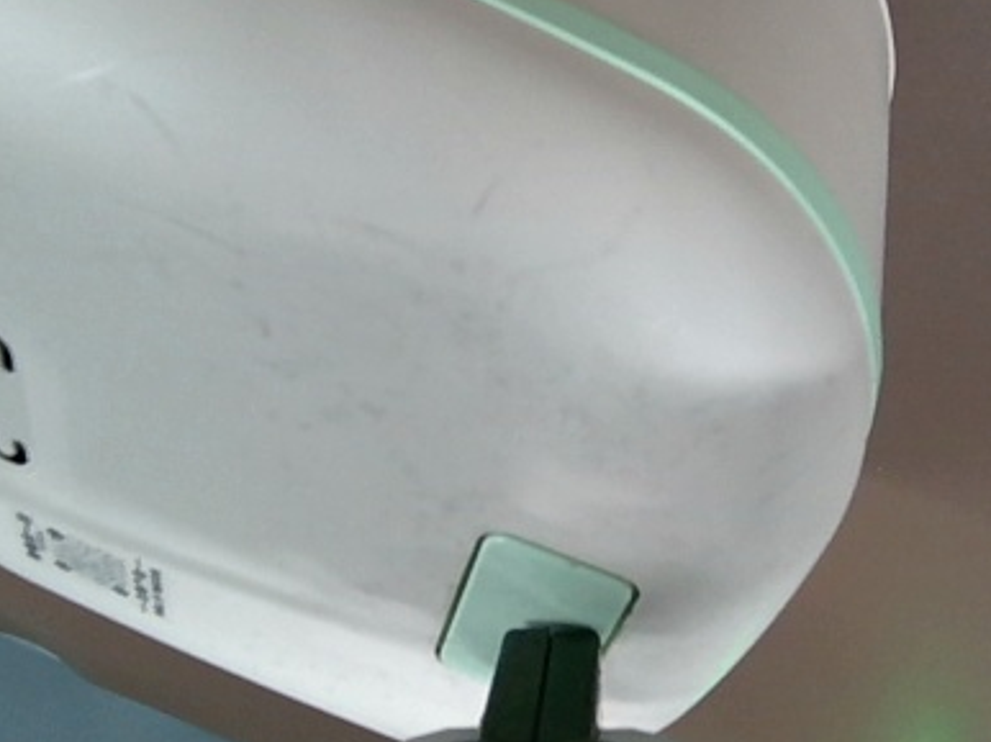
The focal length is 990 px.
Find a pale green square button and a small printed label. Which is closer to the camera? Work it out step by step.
Pale green square button: pixel (522, 584), depth: about 15.2 cm
Small printed label: pixel (129, 578), depth: about 18.4 cm
Depths: 15.2 < 18.4
Closer: pale green square button
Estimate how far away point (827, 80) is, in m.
0.164
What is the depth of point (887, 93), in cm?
23.9
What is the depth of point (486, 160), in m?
0.121
